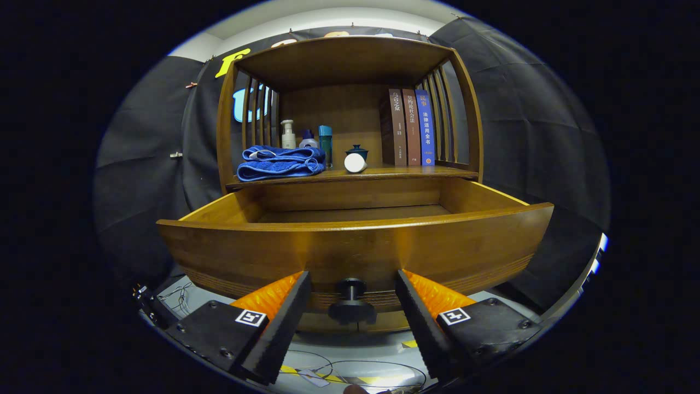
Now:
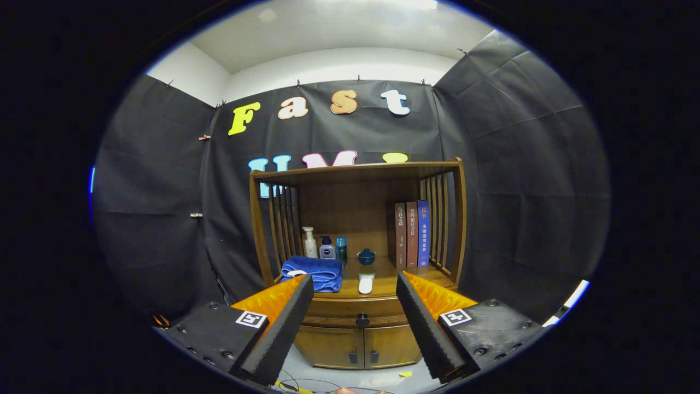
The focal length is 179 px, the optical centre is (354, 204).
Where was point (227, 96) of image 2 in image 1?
[217, 52]
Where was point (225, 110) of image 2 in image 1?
[214, 61]
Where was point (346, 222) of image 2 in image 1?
[333, 124]
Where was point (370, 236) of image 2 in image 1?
[361, 136]
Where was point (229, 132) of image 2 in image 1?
[216, 75]
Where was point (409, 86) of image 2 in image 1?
[404, 33]
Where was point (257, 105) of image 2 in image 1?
[247, 50]
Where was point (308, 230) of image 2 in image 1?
[287, 122]
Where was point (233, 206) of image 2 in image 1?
[213, 138]
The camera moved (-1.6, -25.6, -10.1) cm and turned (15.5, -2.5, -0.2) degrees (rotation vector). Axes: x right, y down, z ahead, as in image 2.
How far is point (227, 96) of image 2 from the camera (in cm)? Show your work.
Match in image 1: (217, 52)
Lens distortion: too large to triangulate
Depth ≈ 110.3 cm
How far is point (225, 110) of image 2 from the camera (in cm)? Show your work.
Match in image 1: (214, 61)
Lens distortion: too large to triangulate
Depth ≈ 105.8 cm
